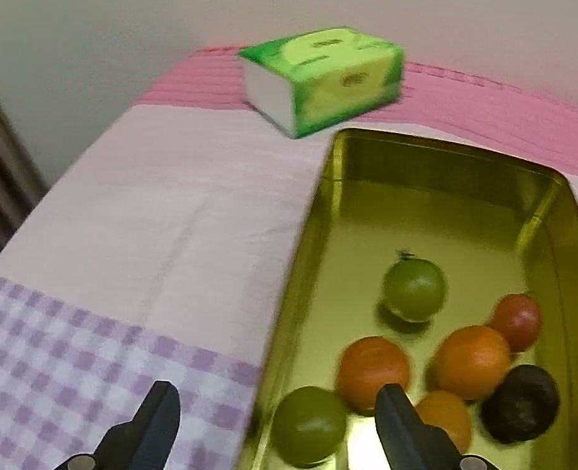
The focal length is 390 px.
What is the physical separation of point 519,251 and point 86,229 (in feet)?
1.08

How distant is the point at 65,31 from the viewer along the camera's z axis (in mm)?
550

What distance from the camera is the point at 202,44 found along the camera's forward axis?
0.52 meters

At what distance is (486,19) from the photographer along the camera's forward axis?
35.7 cm

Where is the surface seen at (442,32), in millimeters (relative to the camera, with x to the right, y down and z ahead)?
(183, -248, 392)

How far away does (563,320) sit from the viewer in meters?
0.20

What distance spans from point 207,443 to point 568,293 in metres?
0.24

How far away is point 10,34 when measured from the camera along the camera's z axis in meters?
0.57

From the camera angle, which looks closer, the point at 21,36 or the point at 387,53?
the point at 387,53

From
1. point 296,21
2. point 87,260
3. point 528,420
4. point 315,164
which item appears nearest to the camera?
point 528,420

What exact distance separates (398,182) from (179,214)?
16.5cm

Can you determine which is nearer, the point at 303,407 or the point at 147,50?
the point at 303,407

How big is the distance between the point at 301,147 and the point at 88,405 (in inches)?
10.07

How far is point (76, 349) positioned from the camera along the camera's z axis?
21.3 cm

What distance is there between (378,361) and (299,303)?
0.06 meters

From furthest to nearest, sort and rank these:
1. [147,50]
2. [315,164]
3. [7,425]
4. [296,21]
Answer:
1. [147,50]
2. [296,21]
3. [315,164]
4. [7,425]

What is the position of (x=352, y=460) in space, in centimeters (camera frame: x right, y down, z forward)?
(3.2, 10.9, 16.3)

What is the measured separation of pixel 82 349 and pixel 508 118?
1.433ft

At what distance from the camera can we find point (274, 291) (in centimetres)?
23.1

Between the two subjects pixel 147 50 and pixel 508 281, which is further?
pixel 147 50

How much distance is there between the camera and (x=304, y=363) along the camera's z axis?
0.20m

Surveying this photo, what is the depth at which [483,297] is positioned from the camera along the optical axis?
0.22 m

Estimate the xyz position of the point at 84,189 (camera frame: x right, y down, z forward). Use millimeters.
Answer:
(-185, -46, 316)
